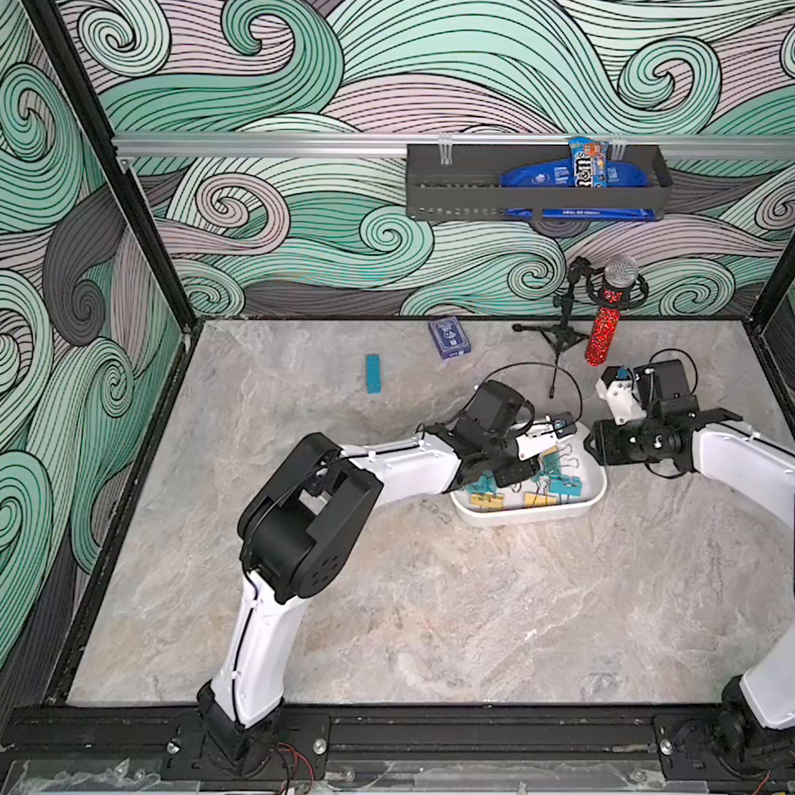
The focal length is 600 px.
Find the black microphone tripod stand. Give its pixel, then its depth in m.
(585, 283), 0.972 m
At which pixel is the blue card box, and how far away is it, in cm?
(450, 339), 118.0 cm
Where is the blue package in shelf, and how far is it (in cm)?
(546, 173), 94.9 cm
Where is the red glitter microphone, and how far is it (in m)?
(620, 276), 0.924 m
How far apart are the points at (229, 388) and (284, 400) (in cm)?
11.2
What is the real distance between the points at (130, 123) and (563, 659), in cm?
104.0
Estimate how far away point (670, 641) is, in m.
0.838
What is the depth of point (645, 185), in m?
0.944
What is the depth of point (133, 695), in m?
0.792
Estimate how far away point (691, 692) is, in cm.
79.4
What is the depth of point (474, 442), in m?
0.785
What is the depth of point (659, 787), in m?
0.720
